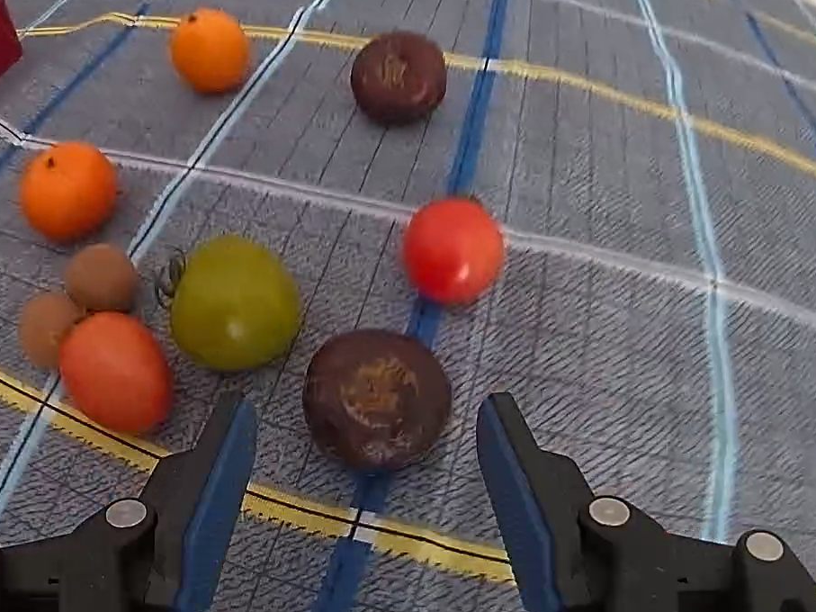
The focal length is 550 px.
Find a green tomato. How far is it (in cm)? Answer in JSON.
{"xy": [236, 301], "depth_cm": 14.0}
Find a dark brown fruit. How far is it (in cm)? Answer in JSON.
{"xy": [375, 412], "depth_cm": 13.1}
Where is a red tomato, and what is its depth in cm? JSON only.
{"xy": [452, 248], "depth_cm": 15.9}
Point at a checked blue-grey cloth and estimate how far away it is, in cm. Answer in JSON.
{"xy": [728, 283], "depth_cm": 17.9}
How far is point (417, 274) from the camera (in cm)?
16.5
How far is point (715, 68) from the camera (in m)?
0.276
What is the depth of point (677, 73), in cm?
26.8
